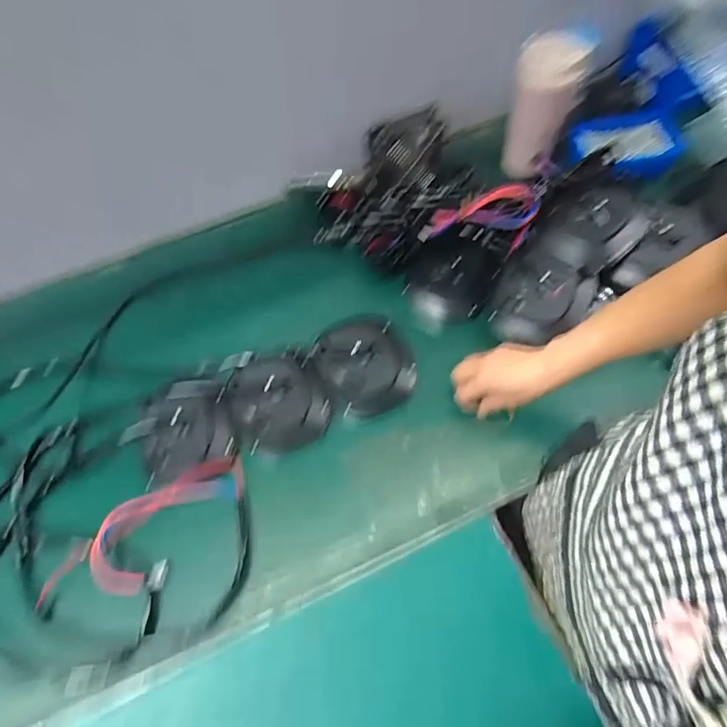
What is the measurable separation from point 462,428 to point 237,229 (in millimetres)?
493

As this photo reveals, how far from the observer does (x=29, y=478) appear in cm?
56.7

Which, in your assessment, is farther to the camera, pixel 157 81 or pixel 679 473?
pixel 157 81

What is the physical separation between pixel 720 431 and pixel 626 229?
1.346 ft

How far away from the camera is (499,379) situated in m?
0.542

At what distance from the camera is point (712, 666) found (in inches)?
9.47

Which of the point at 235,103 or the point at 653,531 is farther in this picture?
the point at 235,103

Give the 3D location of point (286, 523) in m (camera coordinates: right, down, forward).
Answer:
(-0.090, 0.186, 0.550)

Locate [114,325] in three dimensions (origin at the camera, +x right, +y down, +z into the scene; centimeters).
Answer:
(-35.2, -5.3, 66.9)

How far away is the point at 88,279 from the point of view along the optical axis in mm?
727

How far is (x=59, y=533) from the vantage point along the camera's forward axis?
1.804 ft

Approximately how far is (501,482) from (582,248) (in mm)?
308

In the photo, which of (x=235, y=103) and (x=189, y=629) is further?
(x=235, y=103)

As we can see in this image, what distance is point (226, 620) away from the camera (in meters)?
0.506

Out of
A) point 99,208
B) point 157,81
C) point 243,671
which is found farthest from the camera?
point 99,208

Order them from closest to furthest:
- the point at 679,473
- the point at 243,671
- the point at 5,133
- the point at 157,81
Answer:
1. the point at 679,473
2. the point at 243,671
3. the point at 157,81
4. the point at 5,133

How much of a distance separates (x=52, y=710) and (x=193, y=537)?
7.79 inches

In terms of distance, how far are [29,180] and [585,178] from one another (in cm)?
82.3

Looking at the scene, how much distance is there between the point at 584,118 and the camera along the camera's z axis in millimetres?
838

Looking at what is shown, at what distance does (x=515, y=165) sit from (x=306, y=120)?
35.1 cm

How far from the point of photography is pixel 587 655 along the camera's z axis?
384 mm

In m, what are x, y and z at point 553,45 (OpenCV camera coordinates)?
(0.263, -0.440, 0.654)

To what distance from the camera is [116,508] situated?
0.549 meters
